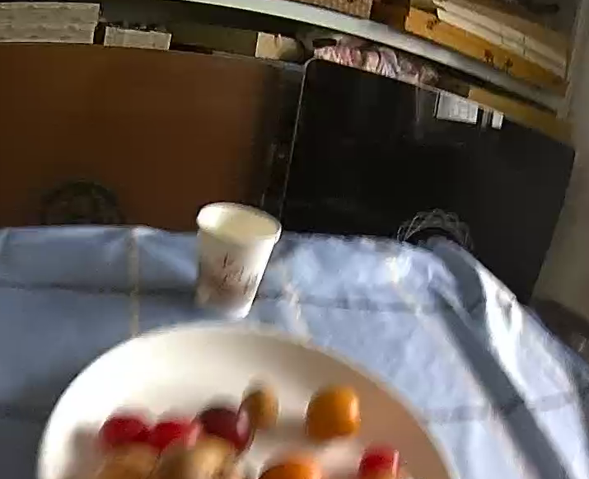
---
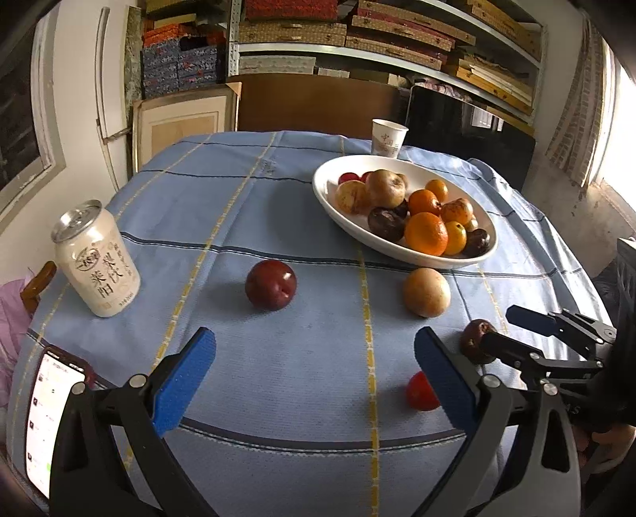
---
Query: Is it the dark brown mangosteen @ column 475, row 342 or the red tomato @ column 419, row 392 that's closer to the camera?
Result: The red tomato is the nearer one.
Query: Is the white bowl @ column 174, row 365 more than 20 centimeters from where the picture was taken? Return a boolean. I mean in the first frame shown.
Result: True
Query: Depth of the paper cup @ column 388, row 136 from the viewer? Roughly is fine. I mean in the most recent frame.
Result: I'd say 41 centimeters.
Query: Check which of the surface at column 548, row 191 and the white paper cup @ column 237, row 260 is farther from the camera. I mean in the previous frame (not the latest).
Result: The surface at column 548, row 191 sits farther back.
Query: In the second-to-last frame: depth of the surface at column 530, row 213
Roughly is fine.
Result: Depth: 151 centimeters.
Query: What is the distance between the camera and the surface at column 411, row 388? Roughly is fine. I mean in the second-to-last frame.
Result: The depth is 43 centimeters.
